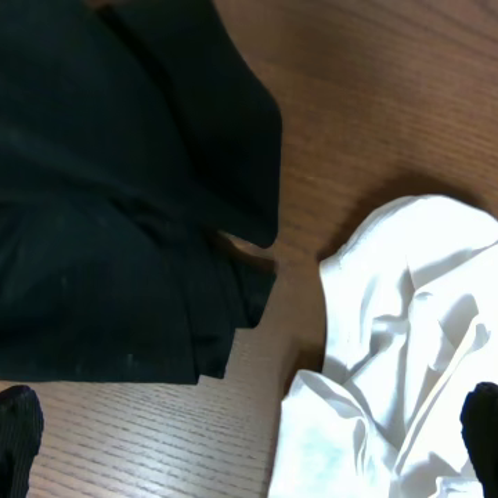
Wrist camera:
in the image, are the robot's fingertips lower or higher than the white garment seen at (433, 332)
lower

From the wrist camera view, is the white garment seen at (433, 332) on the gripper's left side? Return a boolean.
false

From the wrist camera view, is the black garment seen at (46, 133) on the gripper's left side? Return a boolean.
true

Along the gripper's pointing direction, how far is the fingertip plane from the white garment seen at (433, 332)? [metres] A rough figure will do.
0.17 m

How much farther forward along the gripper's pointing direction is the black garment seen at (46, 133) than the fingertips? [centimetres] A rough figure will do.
18 cm

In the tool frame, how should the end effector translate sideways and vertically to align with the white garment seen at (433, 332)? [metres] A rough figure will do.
0.12 m to the right and 0.11 m down

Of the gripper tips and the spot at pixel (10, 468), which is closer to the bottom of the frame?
the spot at pixel (10, 468)

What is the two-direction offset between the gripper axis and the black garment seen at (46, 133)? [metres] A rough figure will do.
0.11 m to the left and 0.02 m up

